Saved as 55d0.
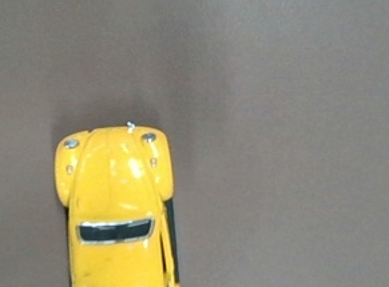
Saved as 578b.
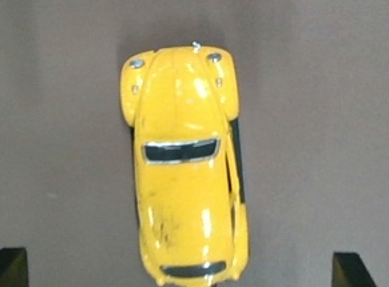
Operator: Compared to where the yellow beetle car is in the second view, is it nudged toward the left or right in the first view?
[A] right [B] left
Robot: B
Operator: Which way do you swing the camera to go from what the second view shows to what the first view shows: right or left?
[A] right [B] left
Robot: A
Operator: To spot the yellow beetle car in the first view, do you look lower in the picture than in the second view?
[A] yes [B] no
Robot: A
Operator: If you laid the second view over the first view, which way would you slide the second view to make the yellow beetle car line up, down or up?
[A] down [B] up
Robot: A
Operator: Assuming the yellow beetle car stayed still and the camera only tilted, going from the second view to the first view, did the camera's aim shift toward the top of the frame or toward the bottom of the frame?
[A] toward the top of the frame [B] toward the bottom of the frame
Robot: A
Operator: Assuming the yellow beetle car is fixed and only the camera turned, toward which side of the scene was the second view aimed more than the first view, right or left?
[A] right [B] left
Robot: B
